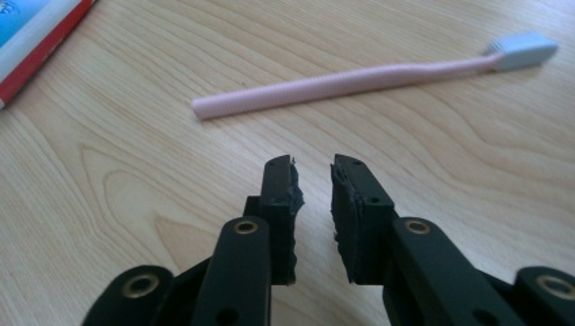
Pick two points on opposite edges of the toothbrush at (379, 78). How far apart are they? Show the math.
True size ~ 18.8 cm
Edge pixels: (196, 115), (557, 43)
Size in pixels = sqrt((557 - 196)**2 + (115 - 43)**2) = 368 px
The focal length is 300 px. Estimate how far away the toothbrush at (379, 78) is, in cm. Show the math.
Distance = focal length * true size / size in pixels = 300 * 18.8 / 368 = 15.3 cm
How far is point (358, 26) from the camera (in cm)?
18.3
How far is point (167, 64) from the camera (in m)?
0.191
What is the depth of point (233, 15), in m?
0.205
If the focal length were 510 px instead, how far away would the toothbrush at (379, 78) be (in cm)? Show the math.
Distance = focal length * true size / size in pixels = 510 * 18.8 / 368 = 26.1 cm
